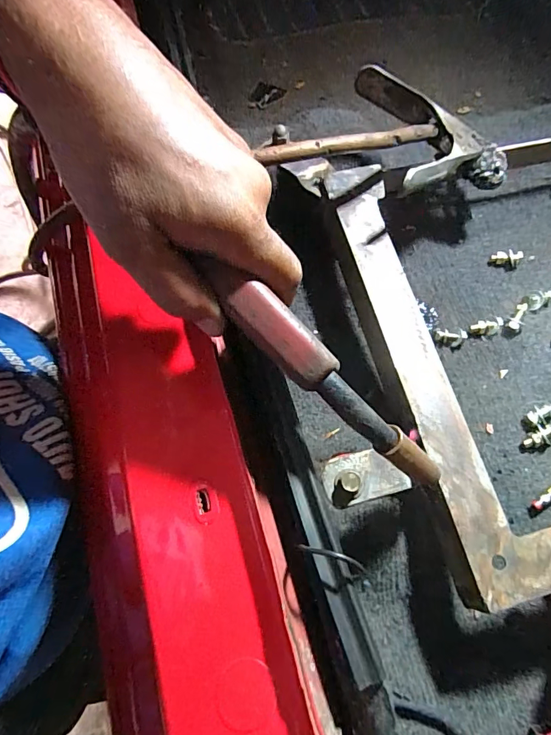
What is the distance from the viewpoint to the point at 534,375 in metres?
0.394

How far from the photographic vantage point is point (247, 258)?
206mm

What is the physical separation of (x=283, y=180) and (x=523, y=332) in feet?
0.883

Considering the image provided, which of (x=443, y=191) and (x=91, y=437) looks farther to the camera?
(x=443, y=191)

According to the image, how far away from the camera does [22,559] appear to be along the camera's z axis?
0.720ft

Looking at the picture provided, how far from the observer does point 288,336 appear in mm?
211

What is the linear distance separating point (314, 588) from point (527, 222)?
45.3cm

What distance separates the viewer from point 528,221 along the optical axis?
1.555 feet

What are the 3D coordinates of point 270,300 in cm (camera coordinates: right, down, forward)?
(-0.1, -3.1, 21.2)

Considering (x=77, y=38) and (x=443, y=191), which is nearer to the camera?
(x=77, y=38)

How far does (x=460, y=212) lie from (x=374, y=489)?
1.085ft

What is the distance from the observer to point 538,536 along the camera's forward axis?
0.911 feet

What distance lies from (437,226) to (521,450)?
0.247 m

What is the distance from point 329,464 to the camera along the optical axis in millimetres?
316

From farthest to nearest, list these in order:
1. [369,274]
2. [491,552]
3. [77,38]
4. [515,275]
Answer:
[515,275] → [369,274] → [491,552] → [77,38]

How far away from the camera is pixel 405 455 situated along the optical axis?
0.806 ft

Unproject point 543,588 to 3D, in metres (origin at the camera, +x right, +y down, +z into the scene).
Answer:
(0.174, 0.143, 0.263)

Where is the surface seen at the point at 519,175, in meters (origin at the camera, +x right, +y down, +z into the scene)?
(0.271, -0.210, 0.479)

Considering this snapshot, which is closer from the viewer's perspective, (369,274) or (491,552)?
(491,552)

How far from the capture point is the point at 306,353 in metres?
0.211

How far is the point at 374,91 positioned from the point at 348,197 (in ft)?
0.279

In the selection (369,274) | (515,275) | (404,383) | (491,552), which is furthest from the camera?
(515,275)

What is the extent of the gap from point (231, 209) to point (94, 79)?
6.3 centimetres
